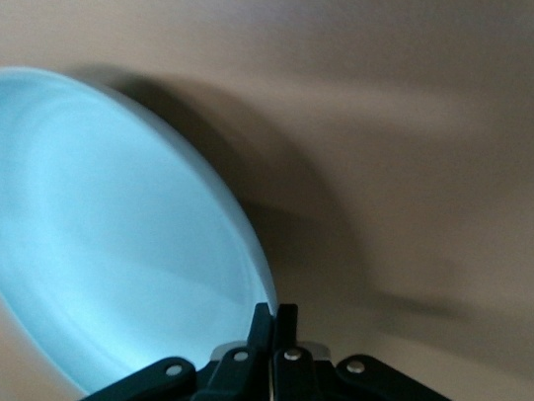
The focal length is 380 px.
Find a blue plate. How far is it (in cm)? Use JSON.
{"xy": [125, 260], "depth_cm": 20.1}
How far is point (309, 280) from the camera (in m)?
0.182
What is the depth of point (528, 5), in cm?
10.0
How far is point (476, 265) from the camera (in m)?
0.139
